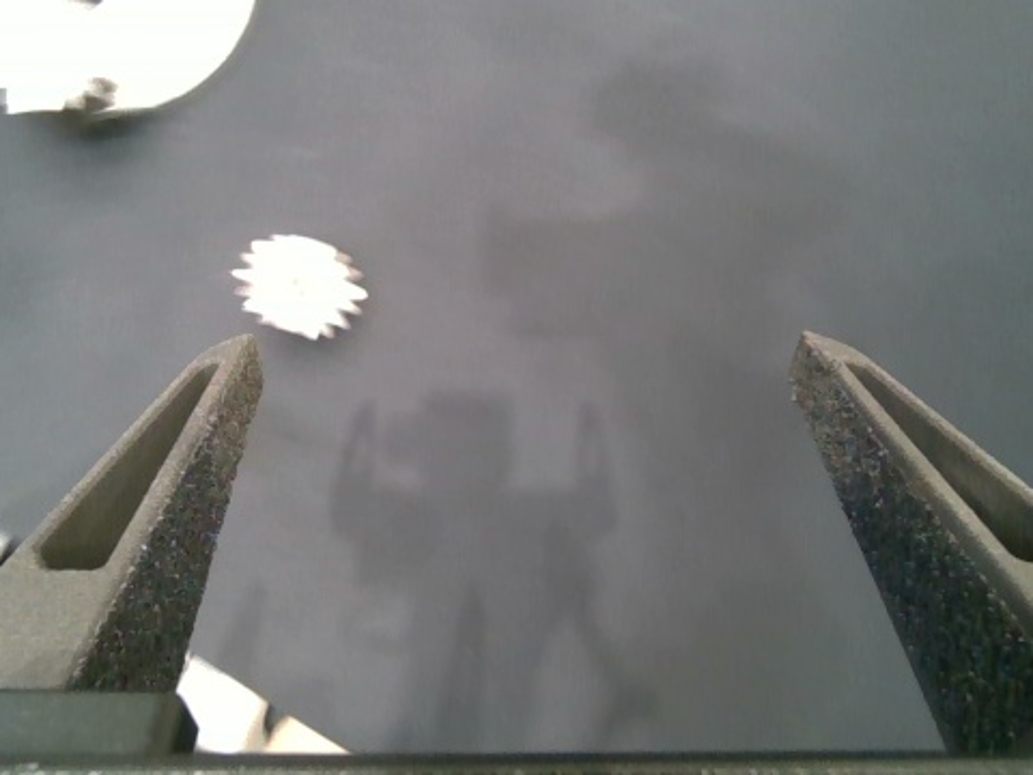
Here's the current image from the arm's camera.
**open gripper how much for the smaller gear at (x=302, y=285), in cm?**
~5.5 centimeters

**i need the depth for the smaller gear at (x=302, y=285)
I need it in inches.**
~11.9 inches

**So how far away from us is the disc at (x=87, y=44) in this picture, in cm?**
~32.2 centimeters

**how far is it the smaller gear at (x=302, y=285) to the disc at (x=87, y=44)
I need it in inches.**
~6.2 inches

